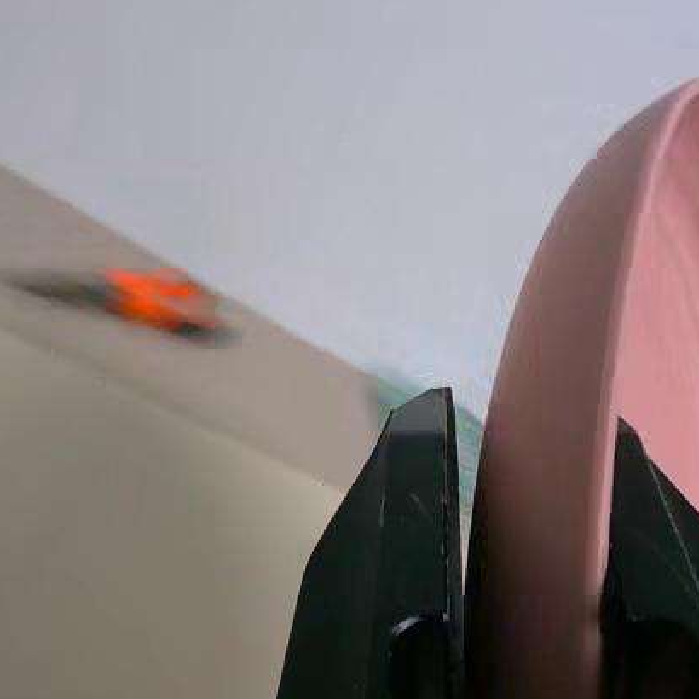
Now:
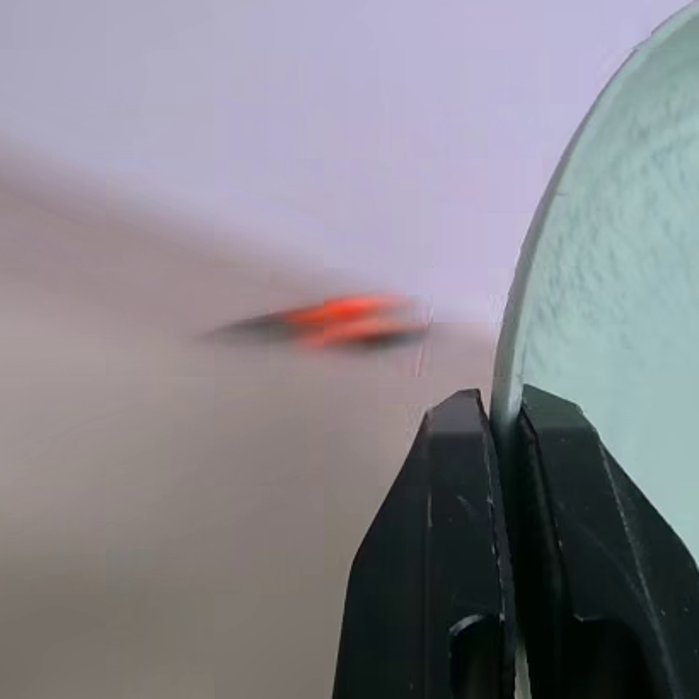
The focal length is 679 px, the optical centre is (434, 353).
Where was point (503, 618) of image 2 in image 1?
on the gripper
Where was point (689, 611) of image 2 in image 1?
on the gripper
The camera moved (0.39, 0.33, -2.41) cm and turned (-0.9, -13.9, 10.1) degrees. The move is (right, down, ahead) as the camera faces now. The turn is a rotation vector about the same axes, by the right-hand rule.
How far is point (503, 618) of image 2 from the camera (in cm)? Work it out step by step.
Same point in image 1: it moves with the camera, so can't triangulate
Depth ≈ 6.1 cm
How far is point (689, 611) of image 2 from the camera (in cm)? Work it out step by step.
Same point in image 1: it moves with the camera, so can't triangulate
Depth ≈ 6.2 cm
